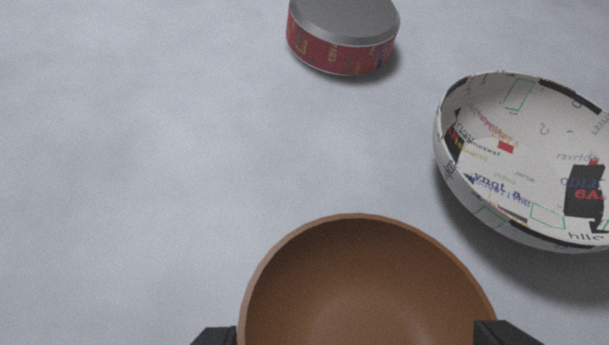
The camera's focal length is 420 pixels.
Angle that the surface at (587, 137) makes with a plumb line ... 32 degrees
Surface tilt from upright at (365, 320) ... 90 degrees
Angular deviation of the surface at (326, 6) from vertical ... 90 degrees
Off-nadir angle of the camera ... 37 degrees
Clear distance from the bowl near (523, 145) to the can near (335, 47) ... 6.1 centimetres
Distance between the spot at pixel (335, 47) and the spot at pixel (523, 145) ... 14.9 centimetres
